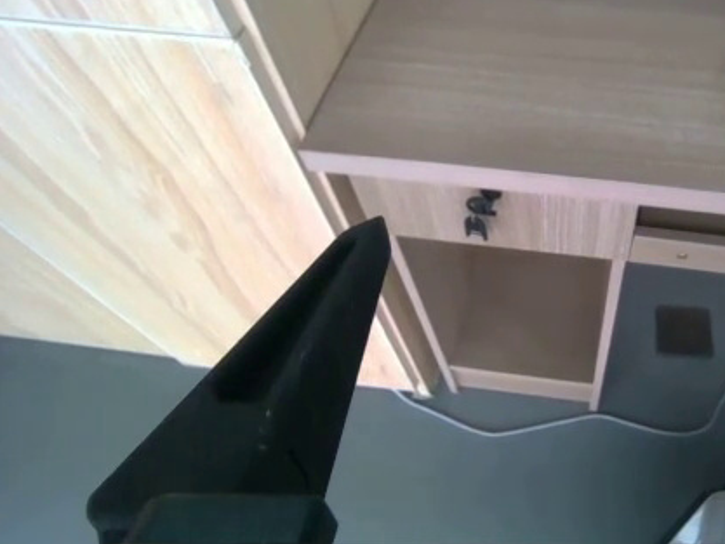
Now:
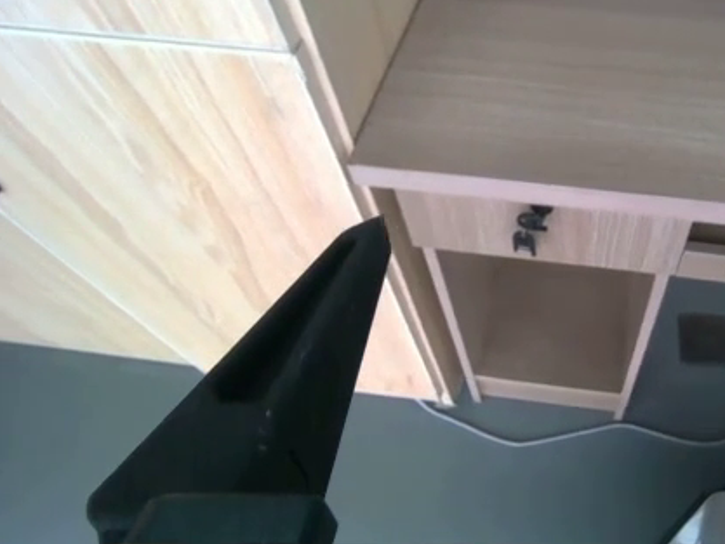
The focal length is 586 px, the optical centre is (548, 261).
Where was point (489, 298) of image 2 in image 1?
[464, 289]
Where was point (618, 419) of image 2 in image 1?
[593, 410]
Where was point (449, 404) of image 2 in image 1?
[426, 394]
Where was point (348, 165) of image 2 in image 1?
[299, 151]
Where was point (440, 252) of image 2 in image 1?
[401, 239]
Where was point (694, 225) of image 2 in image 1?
[640, 209]
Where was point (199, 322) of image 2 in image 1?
[172, 311]
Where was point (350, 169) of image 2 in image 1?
[302, 155]
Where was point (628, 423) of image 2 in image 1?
[603, 413]
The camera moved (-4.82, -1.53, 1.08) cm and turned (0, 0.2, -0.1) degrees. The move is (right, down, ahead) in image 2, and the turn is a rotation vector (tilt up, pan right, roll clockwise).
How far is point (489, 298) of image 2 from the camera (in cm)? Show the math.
Match in image 1: (464, 289)
Lens distortion: small
Corrected for the turn = (464, 289) rotated by (0, -0.2, 0.1) degrees = (462, 289)
Shift in x = 462 - 489 = -27 px
Pixels from centre = 462 - 548 = -86 px
Depth = (focal length × move right - pixels from centre × move ahead) / shift = (586 × (-4.82) - (-86) × 1.08) / (-27) = (-2824.52 - (-92.88)) / (-27) = -2731.64 / (-27) = 101.2 cm
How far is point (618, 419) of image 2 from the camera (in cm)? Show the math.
Match in image 1: (593, 410)
Lens distortion: small
Corrected for the turn = (593, 410) rotated by (0, -0.2, 0.1) degrees = (591, 410)
Shift in x = 591 - 618 = -27 px
Pixels from centre = 591 - 548 = 43 px
Depth = (focal length × move right - pixels from centre × move ahead) / shift = (586 × (-4.82) - 43 × 1.08) / (-27) = (-2824.52 - 46.44) / (-27) = -2870.96 / (-27) = 106.3 cm
